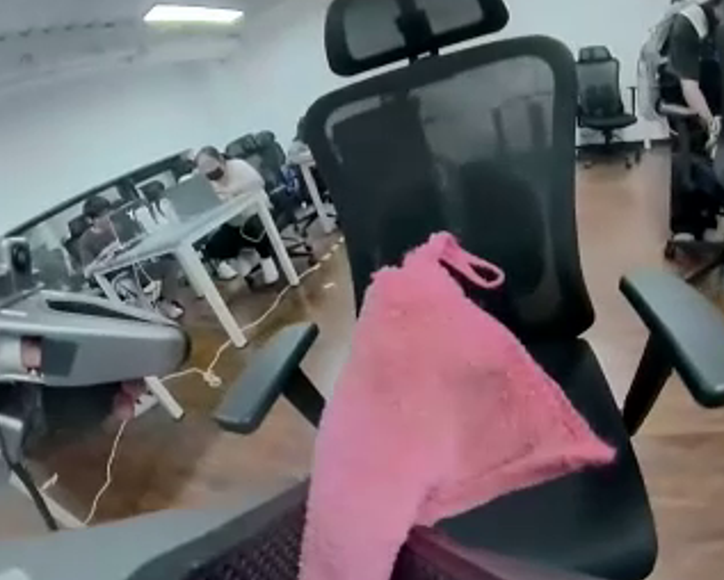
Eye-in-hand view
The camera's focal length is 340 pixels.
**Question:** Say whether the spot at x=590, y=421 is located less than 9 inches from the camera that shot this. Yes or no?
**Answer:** no

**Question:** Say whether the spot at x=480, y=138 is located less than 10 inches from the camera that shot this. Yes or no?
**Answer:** no

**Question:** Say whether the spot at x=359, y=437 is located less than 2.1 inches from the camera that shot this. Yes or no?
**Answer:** no

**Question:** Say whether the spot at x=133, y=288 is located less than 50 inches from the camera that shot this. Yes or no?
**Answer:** no

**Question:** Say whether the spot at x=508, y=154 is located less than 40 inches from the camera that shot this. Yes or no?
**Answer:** yes

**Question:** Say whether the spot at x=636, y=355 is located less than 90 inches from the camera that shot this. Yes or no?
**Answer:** yes

